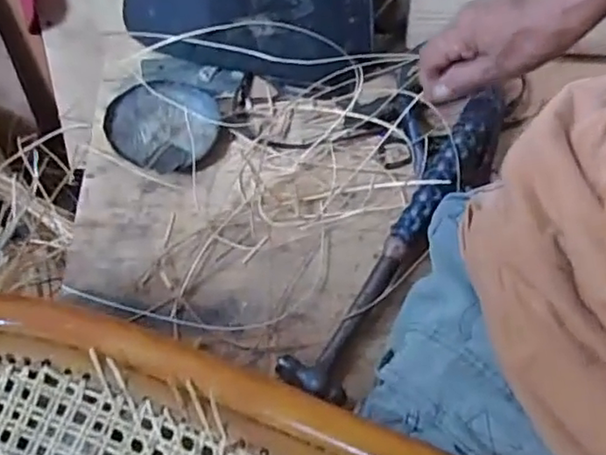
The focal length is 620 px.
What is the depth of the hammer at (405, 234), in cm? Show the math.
Opposite edges: (502, 89), (286, 383)
Actual size parallel to the image plane: about 29.5 cm
Apparent size = sqrt((502 - 286)^2 + (383 - 89)^2) = 365 px
Distance from the camera = focal length * actual size / apparent size = 620 * 29.5 / 365 = 50.1 cm
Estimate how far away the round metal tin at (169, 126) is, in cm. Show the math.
Opposite edges: (103, 126), (220, 127)
Actual size parallel to the image plane: about 10.6 cm
Apparent size = sqrt((220 - 103)^2 + (127 - 126)^2) = 117 px
Distance from the camera = focal length * actual size / apparent size = 620 * 10.6 / 117 = 56.2 cm
